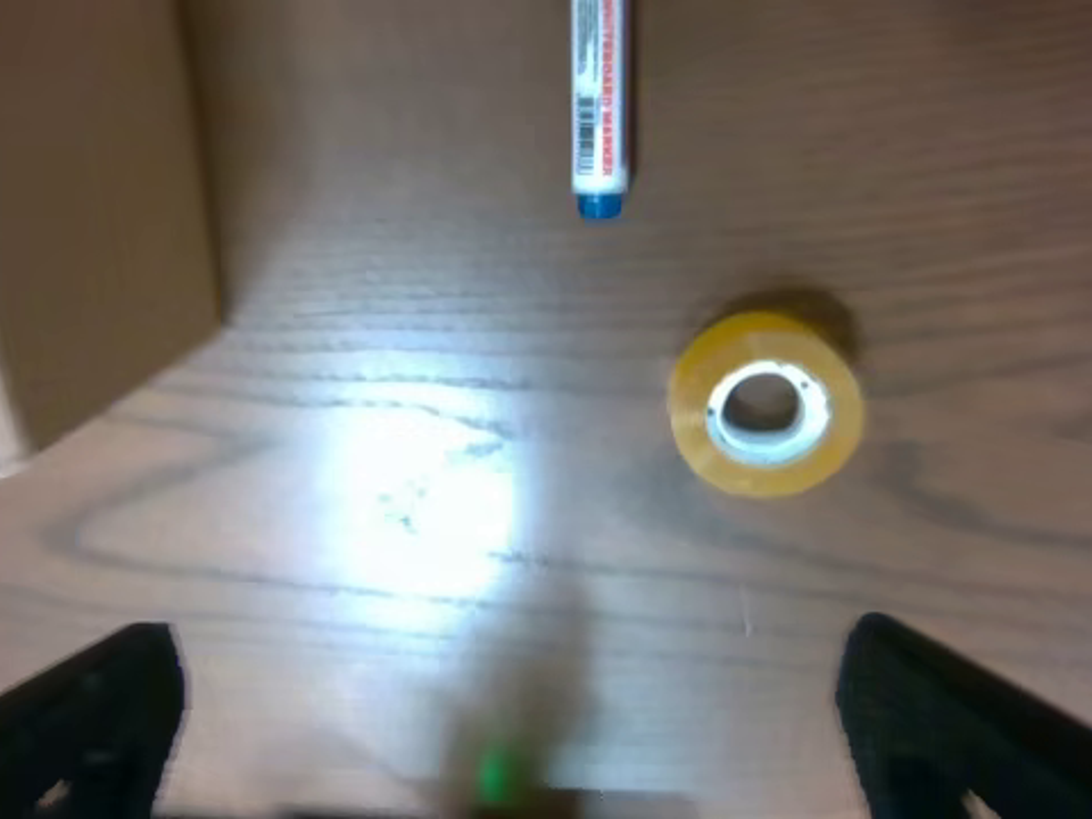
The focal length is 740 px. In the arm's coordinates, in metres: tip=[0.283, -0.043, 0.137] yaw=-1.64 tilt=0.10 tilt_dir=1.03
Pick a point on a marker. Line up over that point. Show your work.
Marker: pixel (610, 53)
Going straight down, the gripper lands at: (551, 338)
Error right in the image: about 0.014 m
Error up in the image: about 0.081 m
Image right, in the arm's axes = (cos(yaw), sin(yaw)) = (cos(-1.64), sin(-1.64)) = (-0.069, -0.998)
Image up, in the arm's axes = (-sin(yaw), cos(yaw)) = (0.998, -0.069)
Move = error right * image right + error up * image up = 0.014 * (-0.069, -0.998) + 0.081 * (0.998, -0.069) = (0.080, -0.020) m
Goal = tip + move = (0.283, -0.043) + (0.080, -0.020) = (0.363, -0.063) m
Distance to move = sqrt(0.080^2 + (-0.020)^2) = 0.082 m
Already lined up (within 0.02 m)? 0.082 >= 0.02, so no
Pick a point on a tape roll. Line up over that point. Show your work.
Tape roll: pixel (756, 462)
Going straight down, the gripper lands at: (551, 338)
Error right in the image: about 0.065 m
Error up in the image: about -0.034 m
Image right, in the arm's axes = (cos(yaw), sin(yaw)) = (cos(-1.64), sin(-1.64)) = (-0.069, -0.998)
Image up, in the arm's axes = (-sin(yaw), cos(yaw)) = (0.998, -0.069)
Move = error right * image right + error up * image up = 0.065 * (-0.069, -0.998) + (-0.034) * (0.998, -0.069) = (-0.038, -0.063) m
Goal = tip + move = (0.283, -0.043) + (-0.038, -0.063) = (0.245, -0.106) m
Distance to move = sqrt((-0.038)^2 + (-0.063)^2) = 0.074 m
Already lined up (within 0.02 m)? 0.074 >= 0.02, so no
